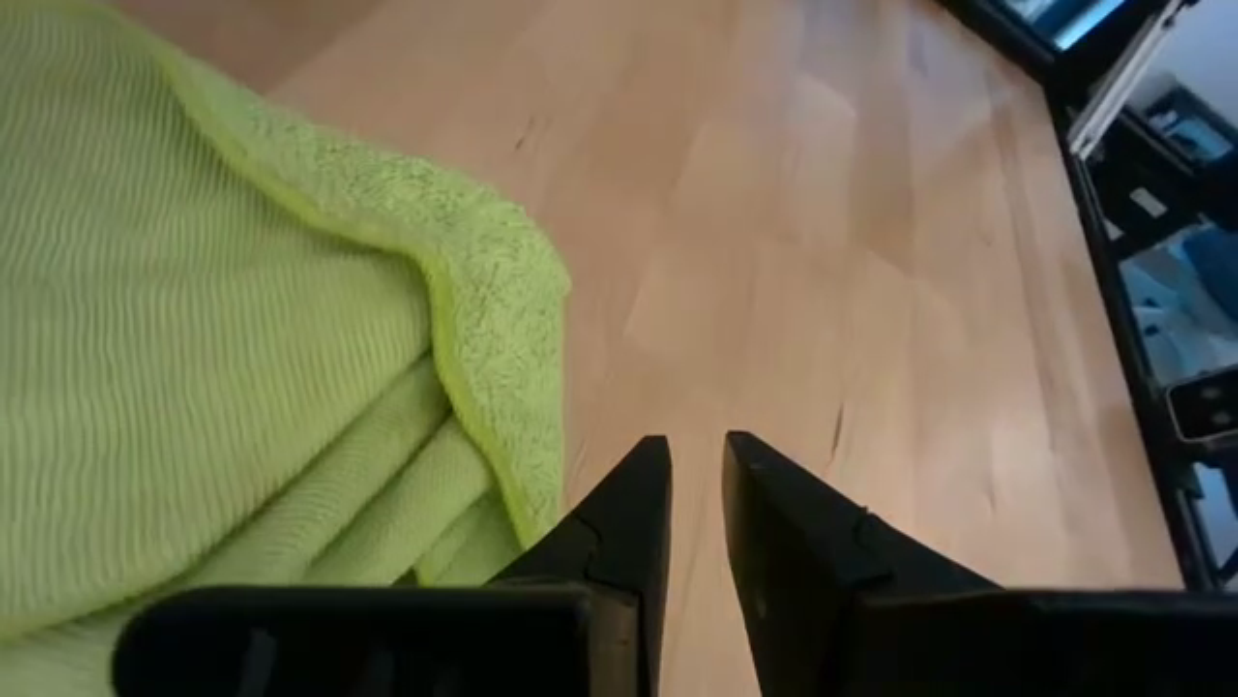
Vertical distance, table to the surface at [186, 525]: 2.5 centimeters
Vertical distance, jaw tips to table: 7.7 centimeters
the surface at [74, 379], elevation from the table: 2.2 centimeters
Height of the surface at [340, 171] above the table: 2.2 centimeters
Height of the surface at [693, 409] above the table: 0.0 centimeters
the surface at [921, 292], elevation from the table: 0.0 centimeters
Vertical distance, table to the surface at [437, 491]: 2.2 centimeters
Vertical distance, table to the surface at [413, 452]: 2.1 centimeters
